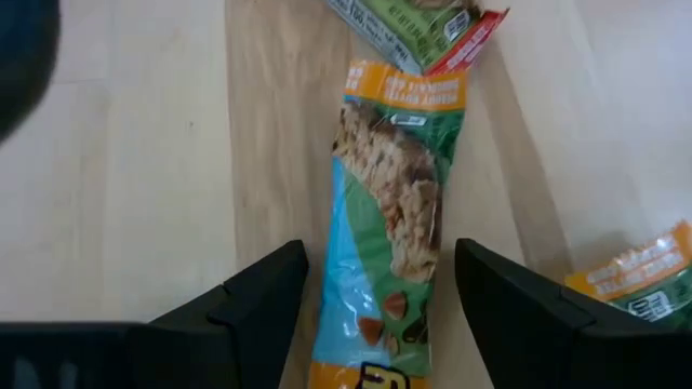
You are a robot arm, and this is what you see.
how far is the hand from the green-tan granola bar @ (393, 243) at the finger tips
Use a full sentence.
From the fingertips, the distance to the green-tan granola bar @ (393, 243) comes to 0.024 metres.
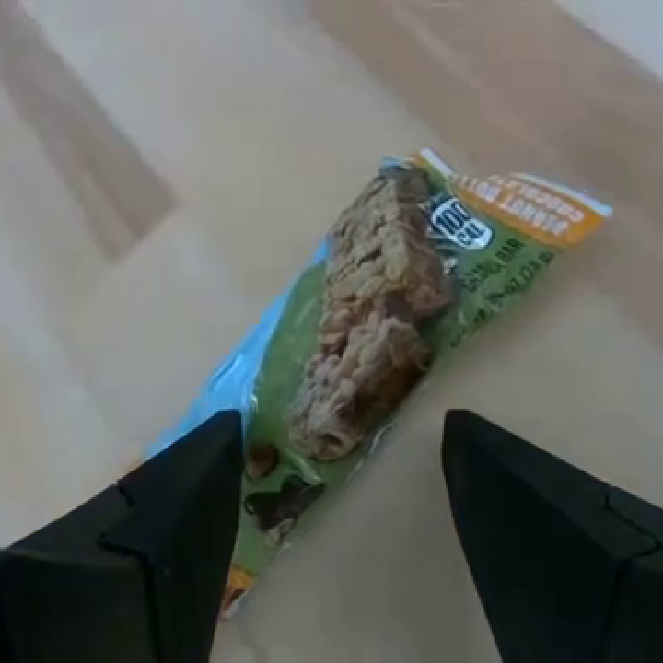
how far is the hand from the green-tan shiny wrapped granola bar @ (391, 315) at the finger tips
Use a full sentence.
From the fingertips, the distance to the green-tan shiny wrapped granola bar @ (391, 315) comes to 0.027 metres.
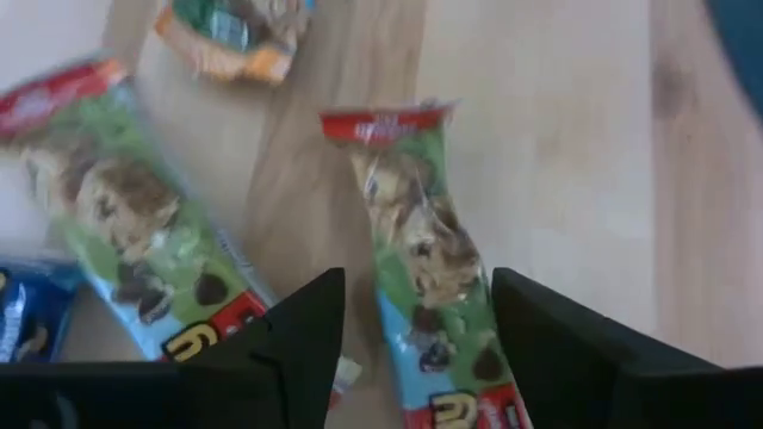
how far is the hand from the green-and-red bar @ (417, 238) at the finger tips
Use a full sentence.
From the fingertips, the distance to the green-and-red bar @ (417, 238) comes to 0.016 metres.
